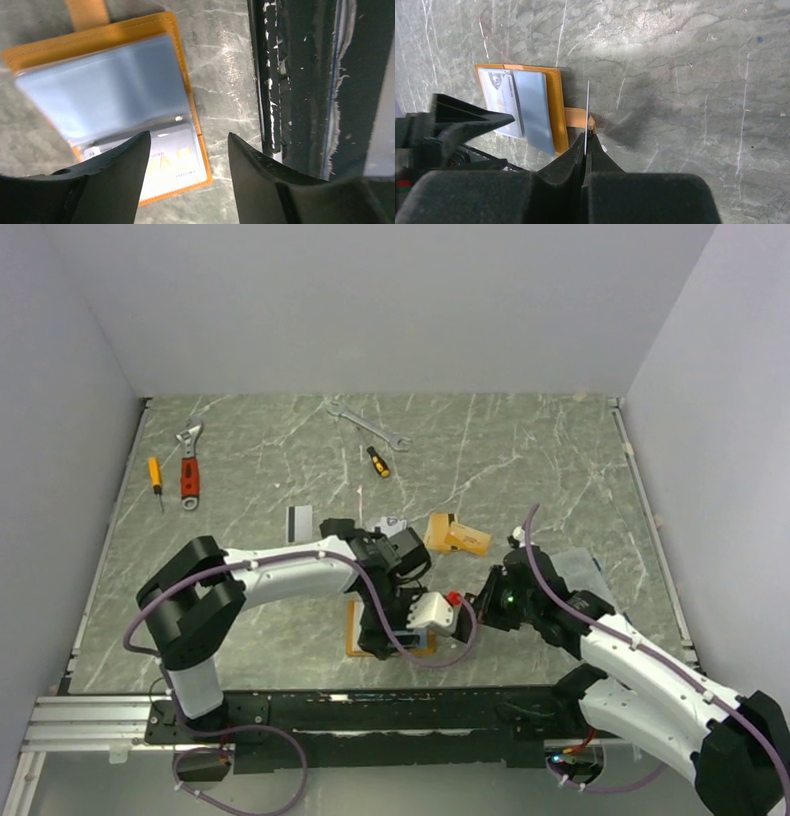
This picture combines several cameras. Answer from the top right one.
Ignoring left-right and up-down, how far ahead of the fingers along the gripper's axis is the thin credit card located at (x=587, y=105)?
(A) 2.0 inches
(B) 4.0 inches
A
